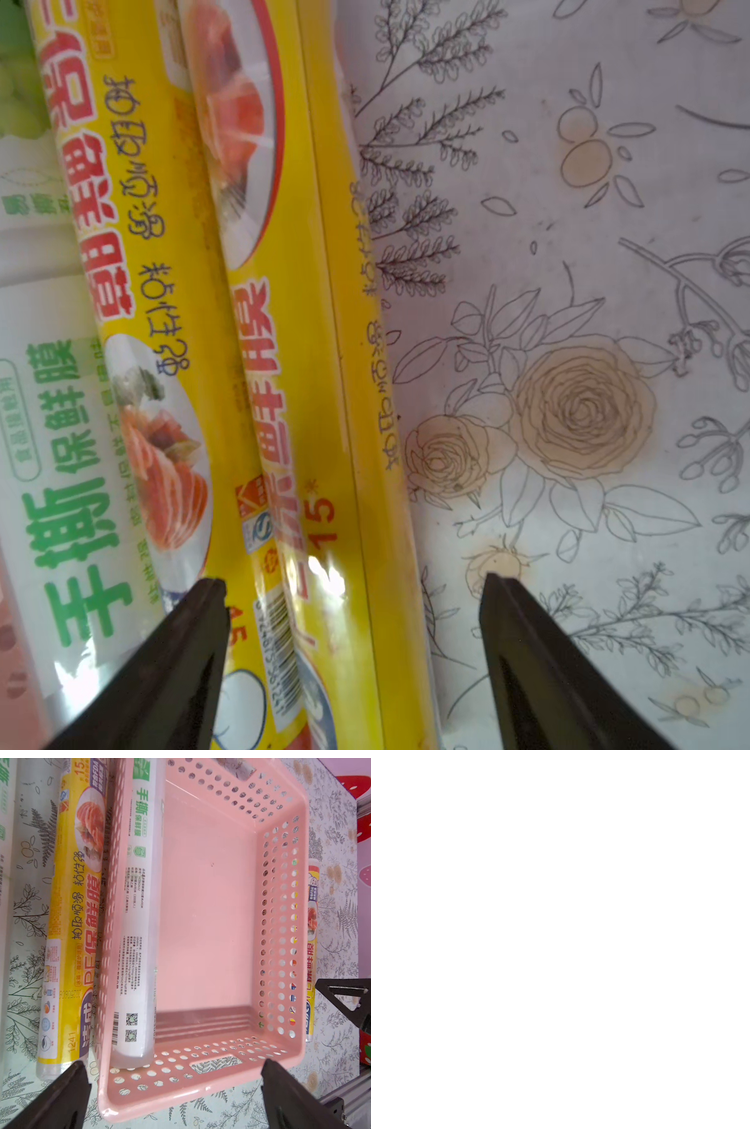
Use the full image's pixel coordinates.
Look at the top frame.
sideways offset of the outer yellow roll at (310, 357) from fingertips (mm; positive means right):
-10
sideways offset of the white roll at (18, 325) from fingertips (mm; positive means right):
-91
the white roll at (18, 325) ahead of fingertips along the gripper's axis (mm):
44
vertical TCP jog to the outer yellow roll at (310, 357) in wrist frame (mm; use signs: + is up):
45
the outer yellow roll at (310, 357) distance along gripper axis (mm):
29
